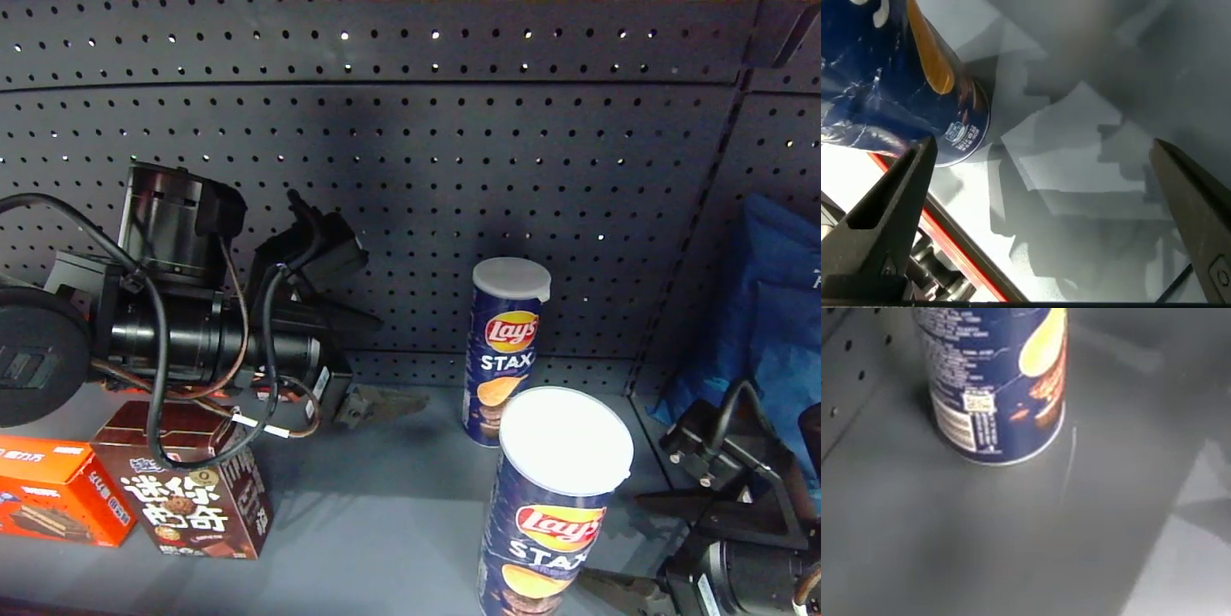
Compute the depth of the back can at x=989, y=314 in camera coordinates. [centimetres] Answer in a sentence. From where the picture was taken, the back can at x=989, y=314 is about 20.3 cm away.
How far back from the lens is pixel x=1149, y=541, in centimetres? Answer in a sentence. In camera coordinates, pixel x=1149, y=541 has a depth of 27.0 cm.
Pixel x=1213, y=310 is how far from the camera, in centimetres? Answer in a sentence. In this image, the depth of pixel x=1213, y=310 is roughly 33.1 cm.
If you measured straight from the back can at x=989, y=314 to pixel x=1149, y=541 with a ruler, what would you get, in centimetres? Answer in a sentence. The segment joining the back can at x=989, y=314 and pixel x=1149, y=541 has a length of 12.8 cm.
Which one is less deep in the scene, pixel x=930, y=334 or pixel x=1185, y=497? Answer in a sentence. Comparing how far pixel x=930, y=334 and pixel x=1185, y=497 are from the camera, the nearer is pixel x=930, y=334.
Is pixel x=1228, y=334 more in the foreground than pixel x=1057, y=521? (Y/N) N
